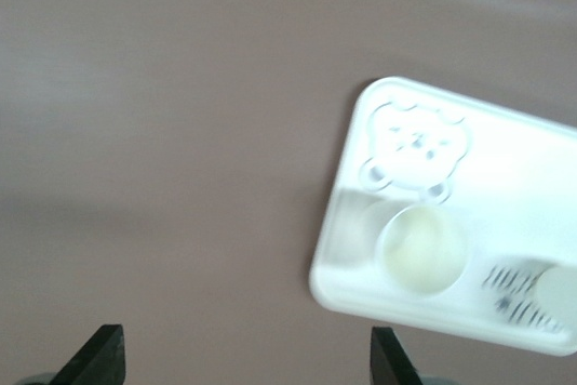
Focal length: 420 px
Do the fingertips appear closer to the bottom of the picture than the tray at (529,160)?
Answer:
yes
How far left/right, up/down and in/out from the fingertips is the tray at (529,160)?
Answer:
right 26.3 cm / up 7.0 cm / forward 25.3 cm
